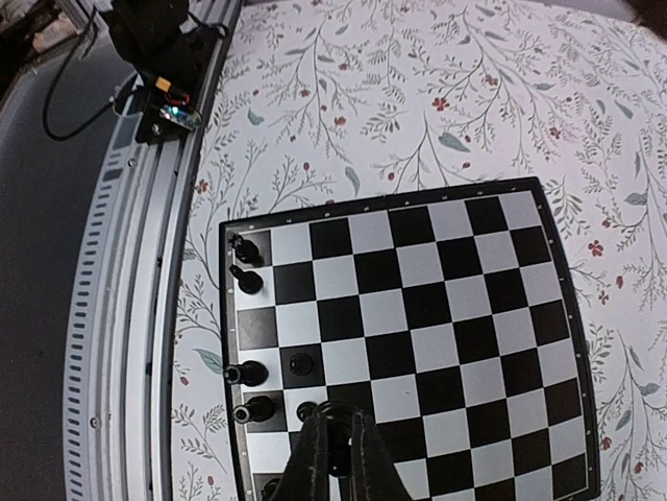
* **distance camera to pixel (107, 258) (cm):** 31.1
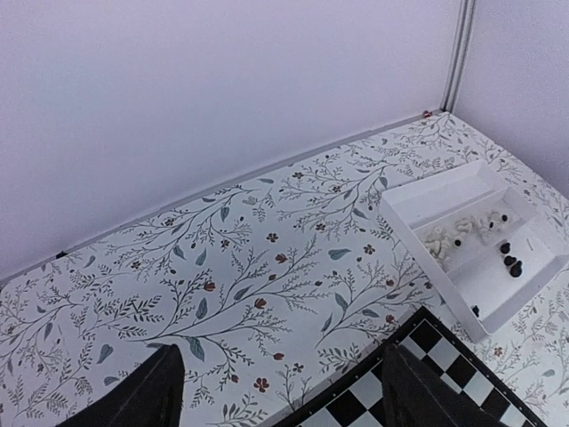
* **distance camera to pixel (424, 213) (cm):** 46.0
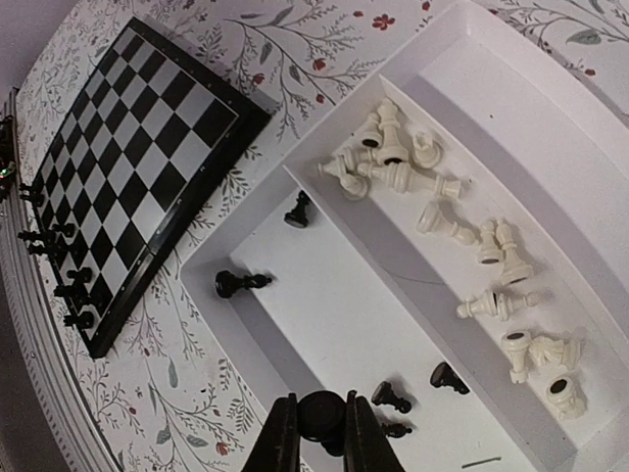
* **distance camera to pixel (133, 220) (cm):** 27.3
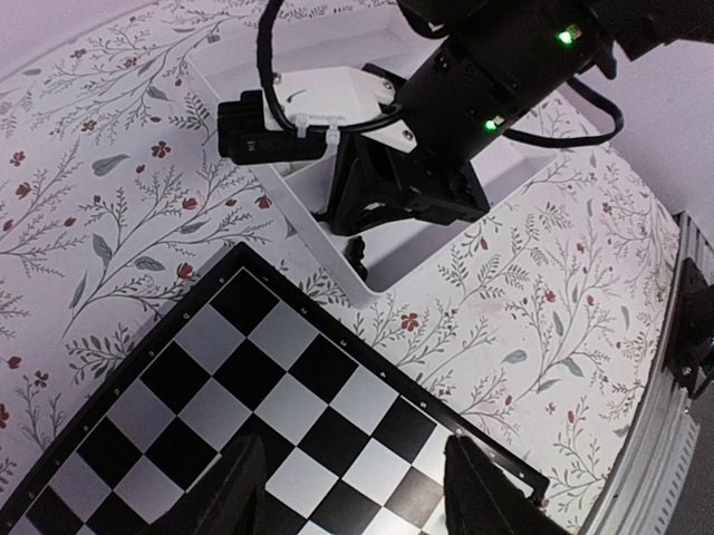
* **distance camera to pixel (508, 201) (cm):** 34.1
